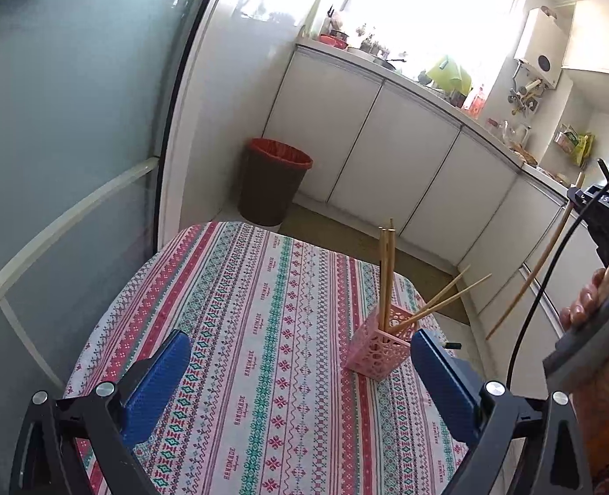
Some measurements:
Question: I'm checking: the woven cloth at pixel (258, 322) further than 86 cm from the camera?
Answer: no

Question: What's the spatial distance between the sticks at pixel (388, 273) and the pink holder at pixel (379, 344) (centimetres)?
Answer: around 9.8 cm

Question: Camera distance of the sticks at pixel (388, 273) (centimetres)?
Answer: around 32.8 cm

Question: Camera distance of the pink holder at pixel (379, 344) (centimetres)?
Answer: around 34.1 cm

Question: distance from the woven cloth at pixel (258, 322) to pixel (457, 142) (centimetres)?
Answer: around 113.4 cm

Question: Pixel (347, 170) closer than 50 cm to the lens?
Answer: no

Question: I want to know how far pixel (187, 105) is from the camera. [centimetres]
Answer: around 28.9 cm

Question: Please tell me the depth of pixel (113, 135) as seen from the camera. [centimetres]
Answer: around 20.3 cm

